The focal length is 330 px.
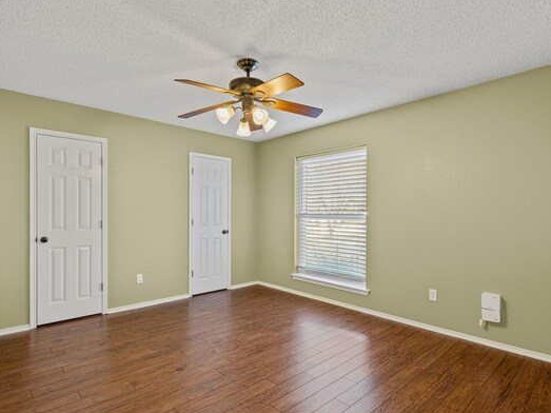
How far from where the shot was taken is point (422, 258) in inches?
143

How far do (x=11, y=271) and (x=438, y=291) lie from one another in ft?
14.6

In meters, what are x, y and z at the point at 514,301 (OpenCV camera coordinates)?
(2.14, 0.86, 2.99)

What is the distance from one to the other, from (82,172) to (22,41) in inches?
66.9

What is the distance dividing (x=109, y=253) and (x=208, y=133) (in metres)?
2.24

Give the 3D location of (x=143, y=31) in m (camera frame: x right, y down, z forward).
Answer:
(-0.90, -1.20, 2.26)

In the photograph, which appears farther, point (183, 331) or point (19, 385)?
point (183, 331)

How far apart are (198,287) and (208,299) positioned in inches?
12.7

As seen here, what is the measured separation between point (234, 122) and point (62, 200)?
7.51ft

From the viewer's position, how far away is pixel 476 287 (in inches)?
127

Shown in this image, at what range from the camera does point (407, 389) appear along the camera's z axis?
2343 mm

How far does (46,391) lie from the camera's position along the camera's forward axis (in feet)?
7.47

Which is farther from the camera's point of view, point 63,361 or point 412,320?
point 412,320

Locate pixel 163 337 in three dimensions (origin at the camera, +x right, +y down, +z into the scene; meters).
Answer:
(-1.12, 1.32, 3.28)

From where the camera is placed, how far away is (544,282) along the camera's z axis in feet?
9.31

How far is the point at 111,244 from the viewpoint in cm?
406

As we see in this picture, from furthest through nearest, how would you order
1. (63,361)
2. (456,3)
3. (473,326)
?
1. (473,326)
2. (63,361)
3. (456,3)

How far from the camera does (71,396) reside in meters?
2.21

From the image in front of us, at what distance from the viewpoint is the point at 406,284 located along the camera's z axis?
3.76 metres

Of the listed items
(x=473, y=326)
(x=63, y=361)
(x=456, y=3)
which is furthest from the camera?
(x=473, y=326)

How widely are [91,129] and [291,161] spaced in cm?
275

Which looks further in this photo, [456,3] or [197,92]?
[197,92]

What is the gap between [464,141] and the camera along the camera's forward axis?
331cm
